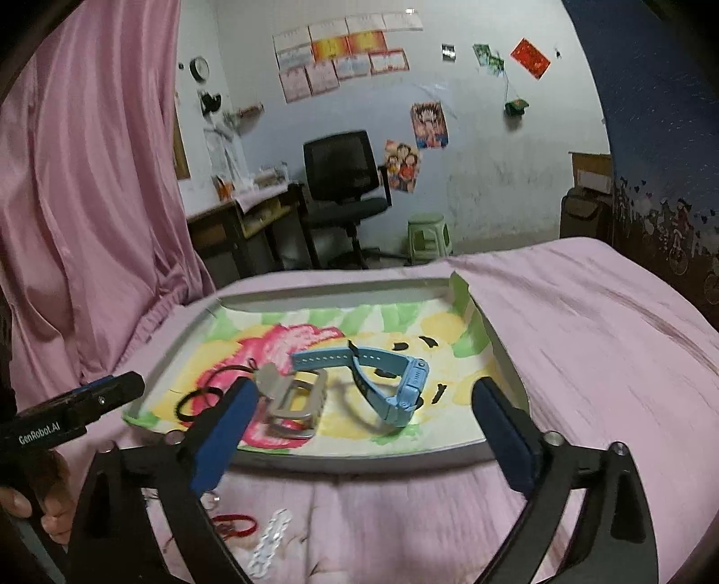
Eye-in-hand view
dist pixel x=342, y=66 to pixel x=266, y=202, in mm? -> 1261mm
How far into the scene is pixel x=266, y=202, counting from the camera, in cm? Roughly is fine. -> 129cm
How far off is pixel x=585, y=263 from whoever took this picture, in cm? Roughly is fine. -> 35cm
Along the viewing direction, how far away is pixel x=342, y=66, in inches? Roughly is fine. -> 57in
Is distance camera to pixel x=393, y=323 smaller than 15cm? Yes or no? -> no
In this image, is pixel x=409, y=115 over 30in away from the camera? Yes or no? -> yes
